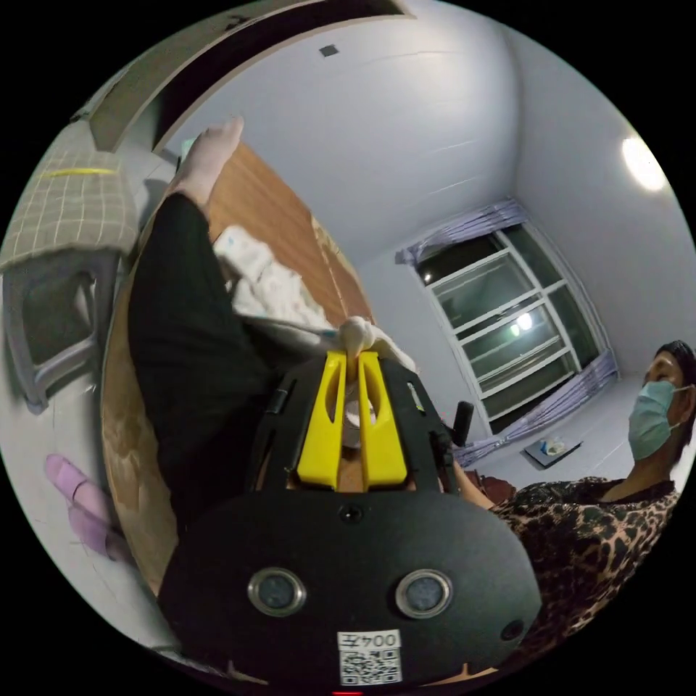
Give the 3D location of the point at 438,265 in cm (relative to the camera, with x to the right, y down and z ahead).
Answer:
(133.6, -137.5, 282.0)

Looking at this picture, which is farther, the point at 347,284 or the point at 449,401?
the point at 449,401

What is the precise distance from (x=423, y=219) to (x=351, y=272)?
1.677m

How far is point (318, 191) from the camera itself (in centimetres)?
170.1

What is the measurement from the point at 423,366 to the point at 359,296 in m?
1.417

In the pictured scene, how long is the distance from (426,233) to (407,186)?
966 millimetres

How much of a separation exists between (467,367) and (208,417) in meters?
2.866

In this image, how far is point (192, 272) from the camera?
0.673 feet

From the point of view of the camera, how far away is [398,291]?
113.22 inches

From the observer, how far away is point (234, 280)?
370 millimetres

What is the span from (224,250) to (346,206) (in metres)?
2.238

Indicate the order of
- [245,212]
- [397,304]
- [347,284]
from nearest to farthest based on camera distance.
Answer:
[245,212], [347,284], [397,304]

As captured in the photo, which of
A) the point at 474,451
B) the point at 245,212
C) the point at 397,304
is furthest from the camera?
the point at 397,304

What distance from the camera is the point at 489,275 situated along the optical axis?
250.7 centimetres

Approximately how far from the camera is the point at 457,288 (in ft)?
8.866

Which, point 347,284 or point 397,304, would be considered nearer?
point 347,284

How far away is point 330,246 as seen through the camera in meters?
1.546

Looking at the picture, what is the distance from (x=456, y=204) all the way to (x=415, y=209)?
0.696 metres

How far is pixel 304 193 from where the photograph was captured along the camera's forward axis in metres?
1.670

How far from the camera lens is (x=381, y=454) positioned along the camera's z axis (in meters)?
0.069

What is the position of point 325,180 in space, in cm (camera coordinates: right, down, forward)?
(-25.4, -174.6, 160.0)

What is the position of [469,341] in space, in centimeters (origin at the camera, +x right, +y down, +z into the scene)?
(163.8, -19.7, 257.1)

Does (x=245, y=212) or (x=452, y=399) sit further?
(x=452, y=399)
